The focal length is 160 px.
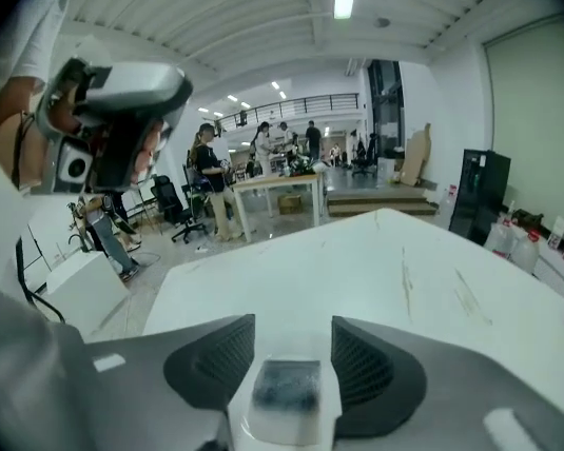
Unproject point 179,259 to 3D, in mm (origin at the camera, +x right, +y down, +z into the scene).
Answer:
(-1606, 508, 2251)

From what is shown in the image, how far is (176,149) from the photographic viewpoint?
3533 millimetres

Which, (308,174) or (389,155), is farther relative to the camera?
(389,155)

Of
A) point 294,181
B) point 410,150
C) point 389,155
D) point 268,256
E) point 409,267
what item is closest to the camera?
point 409,267

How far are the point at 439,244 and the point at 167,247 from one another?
367.4 centimetres

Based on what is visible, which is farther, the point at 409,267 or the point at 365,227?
the point at 365,227

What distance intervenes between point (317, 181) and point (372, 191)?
1.725 meters

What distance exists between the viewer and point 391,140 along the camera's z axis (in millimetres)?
4118

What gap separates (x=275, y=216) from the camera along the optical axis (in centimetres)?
317.0

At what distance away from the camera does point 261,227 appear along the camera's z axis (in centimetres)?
280.9

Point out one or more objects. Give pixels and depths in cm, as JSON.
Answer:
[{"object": "table", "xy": [383, 269], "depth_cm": 26.5}]

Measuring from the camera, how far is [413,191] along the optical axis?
8.157 feet

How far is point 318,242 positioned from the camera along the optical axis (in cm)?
38.6

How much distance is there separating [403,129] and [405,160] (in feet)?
4.645

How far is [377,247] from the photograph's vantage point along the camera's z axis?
1.075ft

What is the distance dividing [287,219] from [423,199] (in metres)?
2.608

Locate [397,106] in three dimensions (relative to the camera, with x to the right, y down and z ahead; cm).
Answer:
(336.5, -367.4, 349.8)

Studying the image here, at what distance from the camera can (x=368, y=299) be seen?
0.704ft
